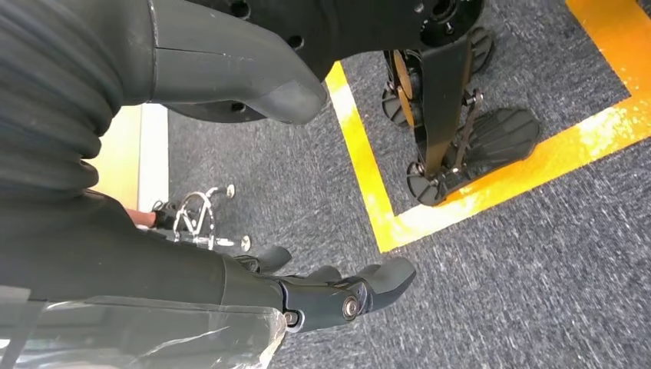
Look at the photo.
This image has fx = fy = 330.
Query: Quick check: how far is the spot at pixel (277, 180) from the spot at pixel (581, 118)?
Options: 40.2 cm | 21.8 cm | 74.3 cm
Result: 74.3 cm
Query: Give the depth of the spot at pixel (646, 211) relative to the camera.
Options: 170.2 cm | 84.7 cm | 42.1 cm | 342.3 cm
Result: 42.1 cm
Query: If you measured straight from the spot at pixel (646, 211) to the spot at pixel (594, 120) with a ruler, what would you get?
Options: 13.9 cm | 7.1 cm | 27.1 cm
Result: 13.9 cm
